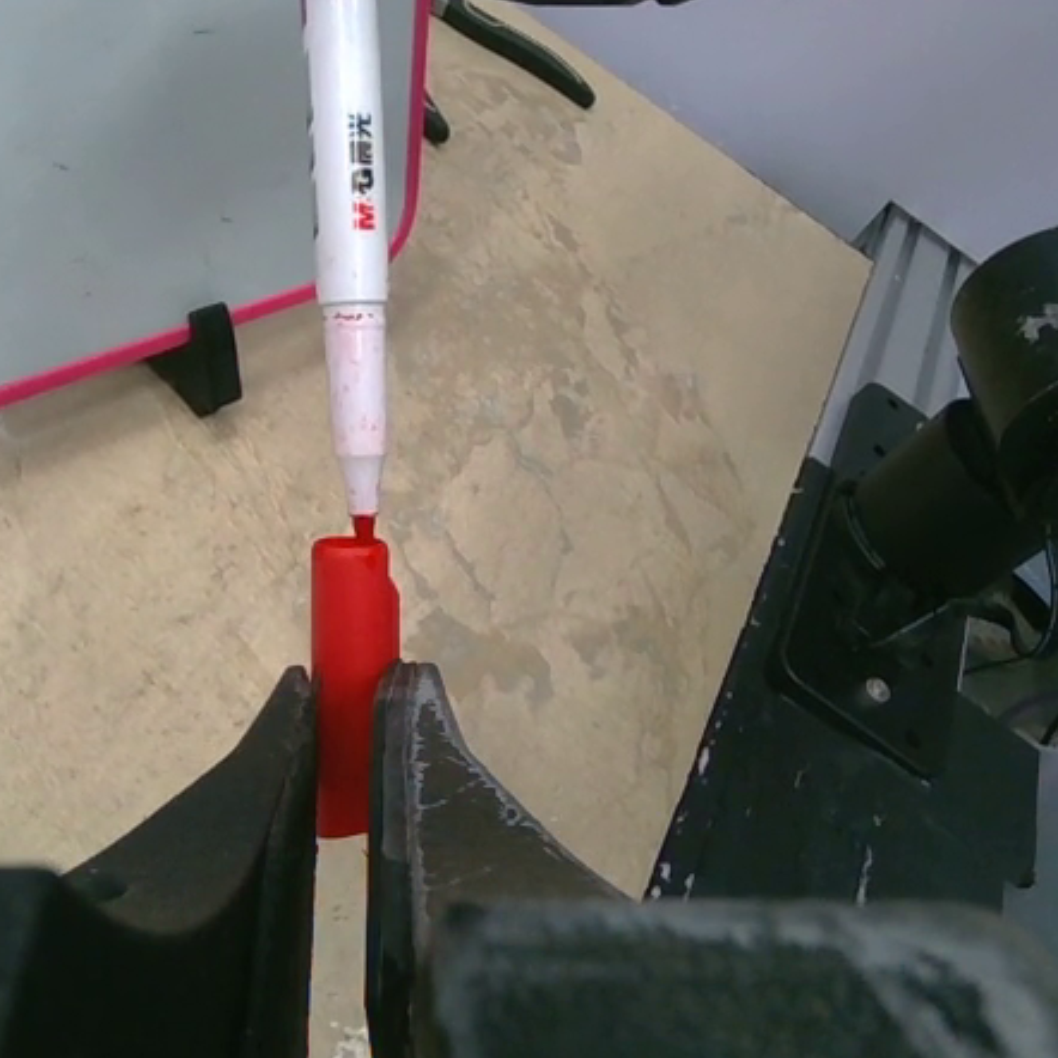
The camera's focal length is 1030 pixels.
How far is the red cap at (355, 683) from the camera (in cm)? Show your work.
Physical size ≈ 3.9 cm
Endpoints: (355, 537), (355, 834)
Apparent size = 834 - 537 = 297 px
Depth = focal length × physical size / apparent size = 1030 × 3.9 / 297 = 13.5 cm
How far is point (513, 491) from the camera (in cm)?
36.8
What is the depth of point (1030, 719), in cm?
39.7
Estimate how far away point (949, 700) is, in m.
0.378
